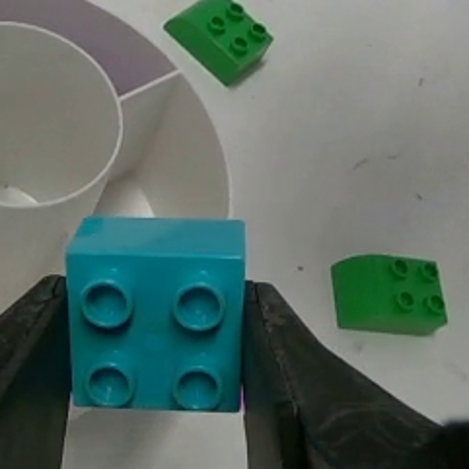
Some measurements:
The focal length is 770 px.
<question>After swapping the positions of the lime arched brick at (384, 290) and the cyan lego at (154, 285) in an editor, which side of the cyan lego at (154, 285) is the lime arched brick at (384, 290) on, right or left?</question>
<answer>left</answer>
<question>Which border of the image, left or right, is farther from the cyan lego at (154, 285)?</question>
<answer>right</answer>
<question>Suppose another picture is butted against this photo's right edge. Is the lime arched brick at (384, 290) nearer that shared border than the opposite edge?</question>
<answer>yes</answer>
